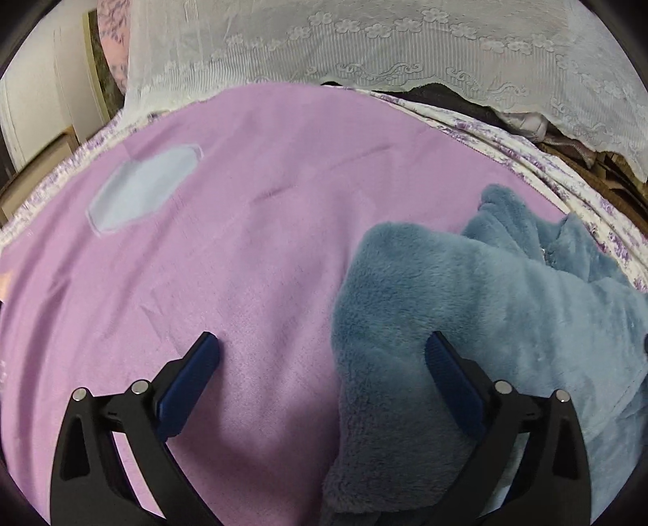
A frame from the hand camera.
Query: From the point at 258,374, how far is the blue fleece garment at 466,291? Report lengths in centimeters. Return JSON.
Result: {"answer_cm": 10.6}
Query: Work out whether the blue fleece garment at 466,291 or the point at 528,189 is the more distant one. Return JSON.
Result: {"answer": "point at 528,189"}
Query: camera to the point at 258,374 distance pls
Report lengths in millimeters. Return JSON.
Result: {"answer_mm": 106}
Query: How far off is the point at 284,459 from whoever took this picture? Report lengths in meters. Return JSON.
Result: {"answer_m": 0.082}
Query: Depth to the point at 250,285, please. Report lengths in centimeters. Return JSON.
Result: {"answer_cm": 13.6}
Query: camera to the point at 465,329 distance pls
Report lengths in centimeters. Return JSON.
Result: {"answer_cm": 10.0}
